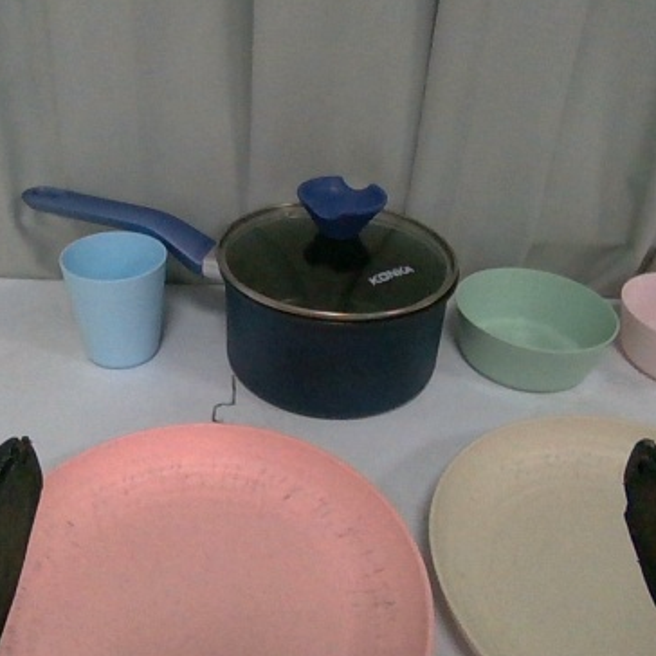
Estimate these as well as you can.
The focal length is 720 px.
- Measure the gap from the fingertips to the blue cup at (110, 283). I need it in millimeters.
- approximately 403 mm
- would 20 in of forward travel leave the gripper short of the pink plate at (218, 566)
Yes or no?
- no
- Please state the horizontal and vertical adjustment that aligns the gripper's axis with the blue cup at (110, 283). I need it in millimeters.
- left by 104 mm, down by 170 mm
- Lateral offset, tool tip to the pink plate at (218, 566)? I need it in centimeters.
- left by 2.6 cm
